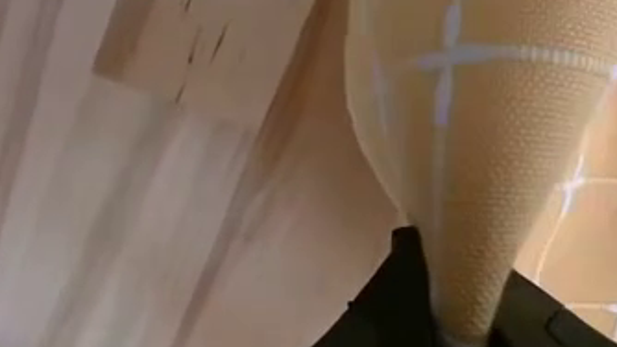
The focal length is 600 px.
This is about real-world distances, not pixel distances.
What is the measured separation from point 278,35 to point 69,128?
0.060 metres

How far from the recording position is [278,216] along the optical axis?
7.21 inches

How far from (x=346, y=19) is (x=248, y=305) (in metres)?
0.091

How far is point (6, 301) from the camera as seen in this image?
18.0 cm

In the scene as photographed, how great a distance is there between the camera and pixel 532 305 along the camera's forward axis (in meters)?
0.073

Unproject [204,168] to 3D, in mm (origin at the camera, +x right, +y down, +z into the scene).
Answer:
(-29, -1, 176)

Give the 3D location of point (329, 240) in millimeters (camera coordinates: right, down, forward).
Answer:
(7, 21, 188)

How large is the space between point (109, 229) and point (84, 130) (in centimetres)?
2.9

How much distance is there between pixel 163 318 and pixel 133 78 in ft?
0.235

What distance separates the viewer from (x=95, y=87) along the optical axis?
16.6 cm

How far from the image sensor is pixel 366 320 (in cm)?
7.1

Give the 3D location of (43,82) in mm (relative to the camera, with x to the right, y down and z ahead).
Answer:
(-67, -23, 163)

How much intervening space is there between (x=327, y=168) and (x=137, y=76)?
58mm

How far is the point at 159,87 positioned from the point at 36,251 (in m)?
0.057

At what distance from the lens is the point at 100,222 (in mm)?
176

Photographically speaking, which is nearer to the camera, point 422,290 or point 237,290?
point 422,290

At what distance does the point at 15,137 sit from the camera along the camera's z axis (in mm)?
167

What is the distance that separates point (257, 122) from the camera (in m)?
0.174

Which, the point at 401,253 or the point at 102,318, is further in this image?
the point at 102,318

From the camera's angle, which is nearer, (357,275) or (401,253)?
(401,253)

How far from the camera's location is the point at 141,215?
0.177 meters
